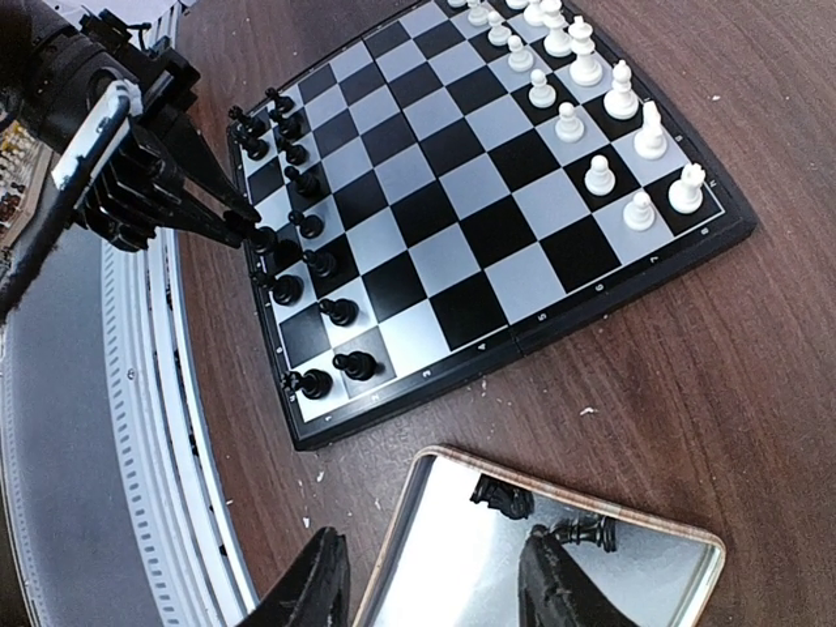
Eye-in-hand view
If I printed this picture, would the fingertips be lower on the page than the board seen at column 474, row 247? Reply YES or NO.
YES
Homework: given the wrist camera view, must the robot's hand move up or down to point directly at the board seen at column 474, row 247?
up
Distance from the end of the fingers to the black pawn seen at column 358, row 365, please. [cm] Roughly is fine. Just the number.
15
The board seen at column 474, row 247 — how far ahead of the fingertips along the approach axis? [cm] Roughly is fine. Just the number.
16
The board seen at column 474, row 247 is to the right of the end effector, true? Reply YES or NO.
YES
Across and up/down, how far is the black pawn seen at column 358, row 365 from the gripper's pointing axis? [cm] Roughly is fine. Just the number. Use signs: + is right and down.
(-4, 3)
